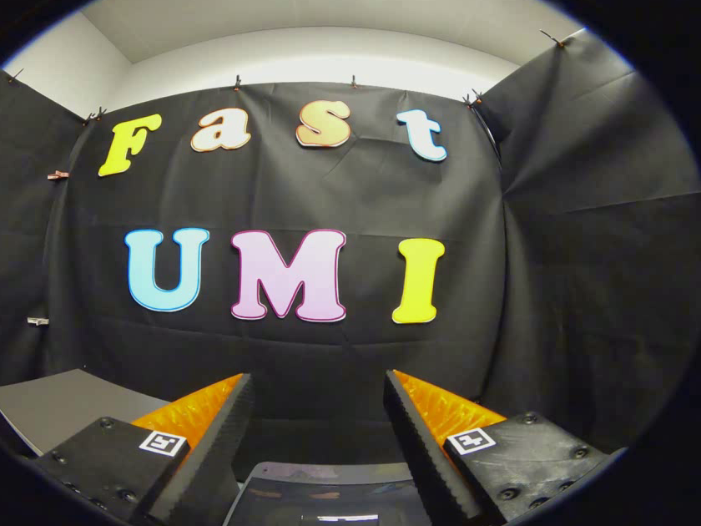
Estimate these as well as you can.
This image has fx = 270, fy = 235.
- line length the point at (327,374) to the point at (508,301) (cm): 68
- the point at (483,195) depth (from camera) (cm): 90
- the point at (327,374) depth (cm): 80
- the point at (460,385) distance from viewpoint (cm): 84
